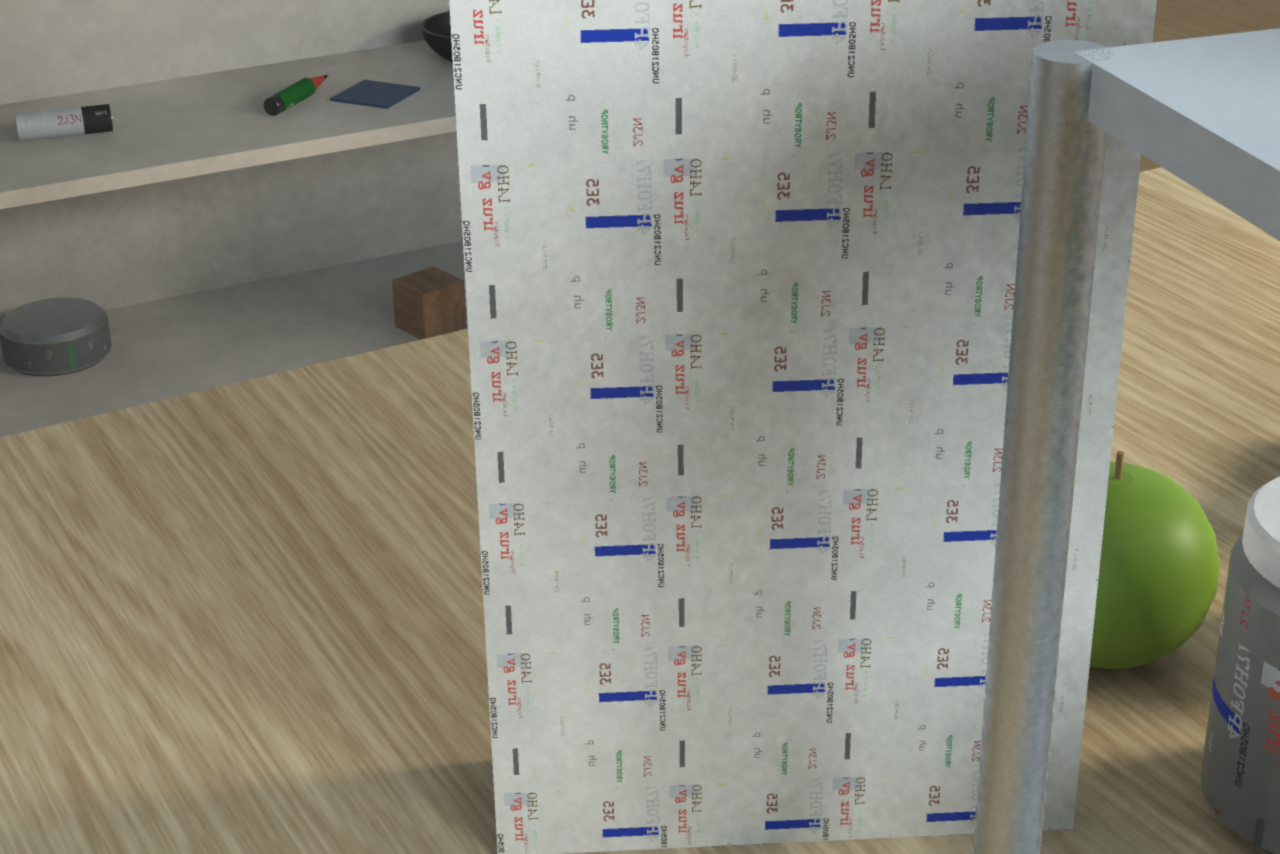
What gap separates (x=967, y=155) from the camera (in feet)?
1.877

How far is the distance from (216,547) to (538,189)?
340 mm

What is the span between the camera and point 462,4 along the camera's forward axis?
54.5 cm

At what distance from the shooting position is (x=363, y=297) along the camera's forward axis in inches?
69.93

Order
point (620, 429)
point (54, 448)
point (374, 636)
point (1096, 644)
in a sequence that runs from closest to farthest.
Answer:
1. point (620, 429)
2. point (1096, 644)
3. point (374, 636)
4. point (54, 448)

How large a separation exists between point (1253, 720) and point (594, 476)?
22.3 cm

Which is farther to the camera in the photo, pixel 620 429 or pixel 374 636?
pixel 374 636

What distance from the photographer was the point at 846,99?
1.846 feet

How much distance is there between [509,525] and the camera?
0.617m

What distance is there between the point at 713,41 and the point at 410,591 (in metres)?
0.335

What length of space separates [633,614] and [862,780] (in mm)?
99

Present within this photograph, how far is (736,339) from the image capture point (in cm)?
59.3

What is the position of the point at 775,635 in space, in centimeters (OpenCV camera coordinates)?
(4.2, 6.4, 64.0)

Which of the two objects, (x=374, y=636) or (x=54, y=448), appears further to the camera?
(x=54, y=448)

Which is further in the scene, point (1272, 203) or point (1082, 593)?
point (1082, 593)

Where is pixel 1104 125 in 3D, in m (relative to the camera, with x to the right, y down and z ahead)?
(0.103, -0.067, 0.459)

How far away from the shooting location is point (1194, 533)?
734 millimetres

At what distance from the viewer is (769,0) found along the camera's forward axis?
0.549 metres

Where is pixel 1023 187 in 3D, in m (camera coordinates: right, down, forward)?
(0.089, -0.056, 0.482)

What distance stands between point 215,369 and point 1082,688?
3.650 ft

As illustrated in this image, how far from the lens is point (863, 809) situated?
672 millimetres

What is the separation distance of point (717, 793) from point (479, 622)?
0.165 metres

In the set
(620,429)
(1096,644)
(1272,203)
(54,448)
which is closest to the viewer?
(1272,203)
